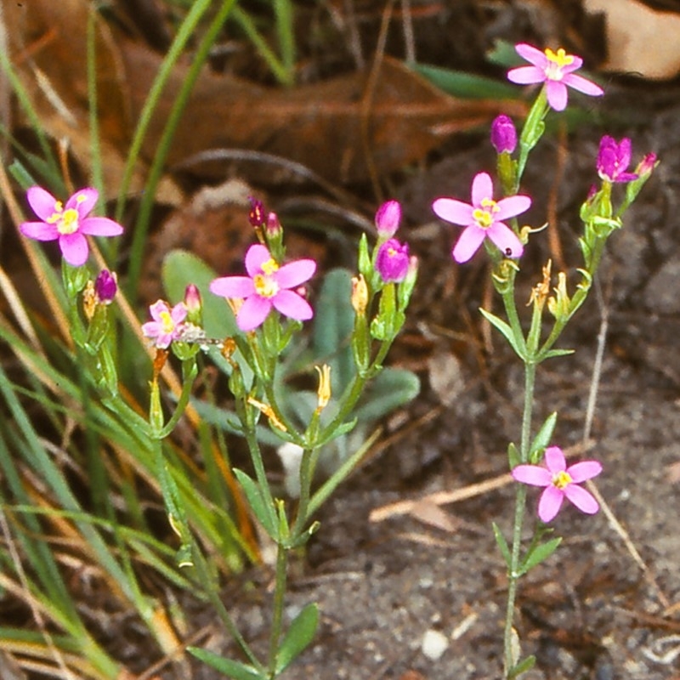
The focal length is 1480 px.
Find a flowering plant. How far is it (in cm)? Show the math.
Location: (542, 298)
Edges: (521, 672), (546, 52)
Size in pixels = sqrt((546 - 521)**2 + (672 - 52)**2) = 621 px
Real size ~ 8.7 cm
Distance = focal length * real size / size in pixels = 1480 * 8.7 / 621 = 20.7 cm
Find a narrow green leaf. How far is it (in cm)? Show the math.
Location: (297, 637)
Edges: (277, 673), (315, 604)
Size in pixels = sqrt((315 - 277)**2 + (673 - 604)**2) = 79 px
Real size ~ 1.2 cm
Distance = focal length * real size / size in pixels = 1480 * 1.2 / 79 = 22.5 cm
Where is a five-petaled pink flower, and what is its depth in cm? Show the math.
Location: (267, 288)
Edges: (211, 291), (310, 278)
Size in pixels = sqrt((310 - 211)**2 + (291 - 278)**2) = 100 px
Real size ~ 1.3 cm
Distance = focal length * real size / size in pixels = 1480 * 1.3 / 100 = 19.2 cm
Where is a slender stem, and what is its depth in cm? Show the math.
Location: (518, 523)
Edges: (506, 676), (531, 362)
Size in pixels = sqrt((531 - 506)**2 + (676 - 362)**2) = 315 px
Real size ~ 4.5 cm
Distance = focal length * real size / size in pixels = 1480 * 4.5 / 315 = 21.1 cm
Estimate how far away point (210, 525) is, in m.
0.249
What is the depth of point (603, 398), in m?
0.272
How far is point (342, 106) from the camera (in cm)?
31.0
